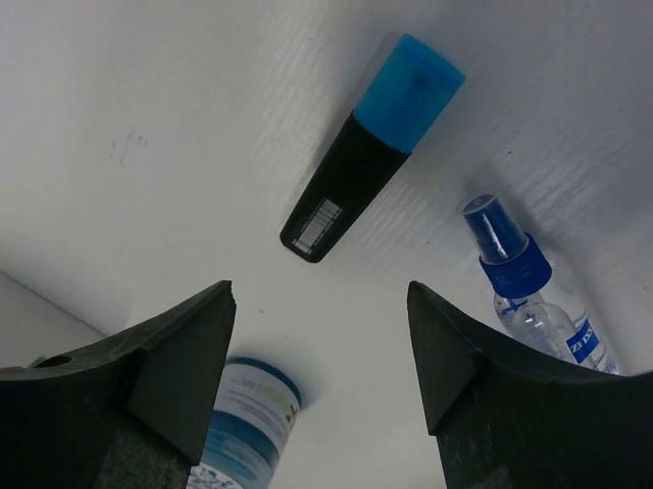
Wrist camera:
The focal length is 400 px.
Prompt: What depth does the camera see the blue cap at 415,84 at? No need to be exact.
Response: 133 mm

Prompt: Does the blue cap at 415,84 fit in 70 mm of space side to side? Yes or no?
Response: Yes

